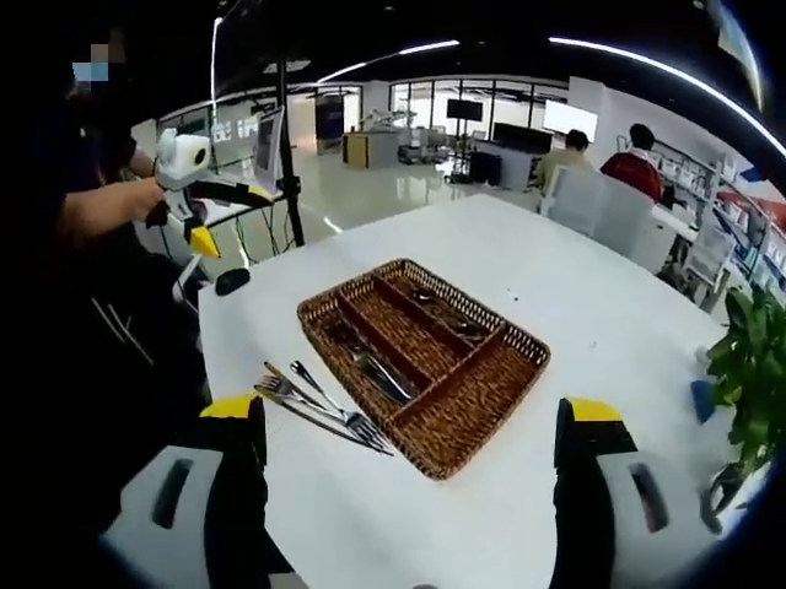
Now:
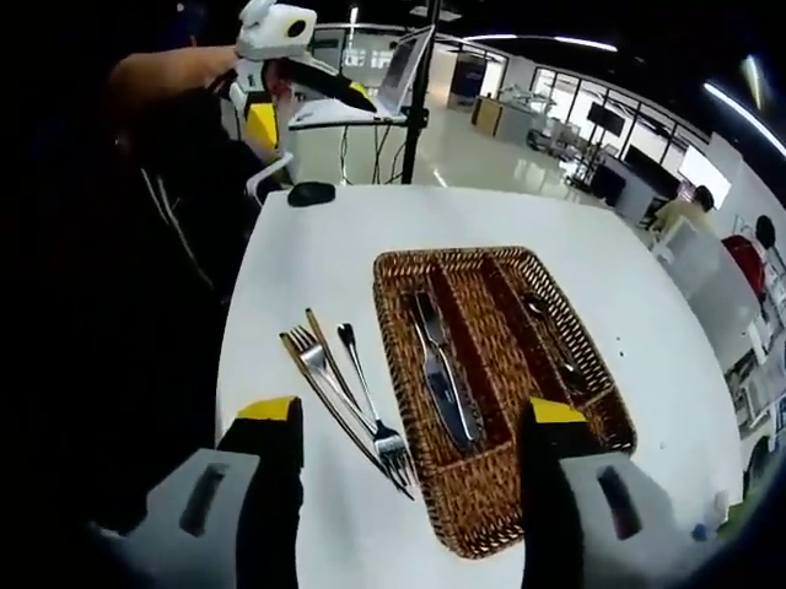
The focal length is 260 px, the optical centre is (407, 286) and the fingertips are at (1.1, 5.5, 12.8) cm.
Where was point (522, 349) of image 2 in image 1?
[425, 328]
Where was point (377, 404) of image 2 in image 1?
[337, 401]
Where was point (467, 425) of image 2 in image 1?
[403, 389]
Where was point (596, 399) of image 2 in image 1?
[492, 334]
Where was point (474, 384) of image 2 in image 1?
[396, 363]
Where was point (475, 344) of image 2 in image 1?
[387, 338]
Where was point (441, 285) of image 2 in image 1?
[349, 310]
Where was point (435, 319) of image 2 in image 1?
[354, 334]
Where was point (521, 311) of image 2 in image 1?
[413, 304]
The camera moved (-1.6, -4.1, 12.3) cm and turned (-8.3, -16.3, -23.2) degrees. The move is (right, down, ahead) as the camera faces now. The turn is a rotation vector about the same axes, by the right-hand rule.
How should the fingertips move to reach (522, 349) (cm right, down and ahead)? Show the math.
Same point in image 1: (425, 328)
Lens distortion: too large to triangulate
Depth ≈ 30.5 cm
Right of the camera ≈ 14.9 cm
Down from the camera ≈ 8.1 cm
Offset = (right, down, depth) − fingertips = (14.9, 8.1, 30.5) − (1.1, 5.5, 12.8) = (13.8, 2.6, 17.7) cm
Between the fingers? no
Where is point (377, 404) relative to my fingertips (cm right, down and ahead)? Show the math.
Same point in image 1: (337, 401)
Lens distortion: small
Without the rotation = (337, 401) rotated by (8.3, 16.3, 23.2) degrees = (384, 336)
Parallax in y = 336 − 404 = -68 px
Pixels from centre = 336 − 286 = 50 px
Depth = (focal length × move down − pixels from centre × move ahead) / parallax = (260 × (-4.1) − 50 × 12.3) / (-68) = (-1066 − 615) / (-68) = -1681 / (-68) = 24.7 cm
Right of the camera ≈ -3.0 cm
Down from the camera ≈ 12.2 cm
Offset = (right, down, depth) − fingertips = (-3.0, 12.2, 24.7) − (1.1, 5.5, 12.8) = (-4.1, 6.7, 11.9) cm
Between the fingers? no
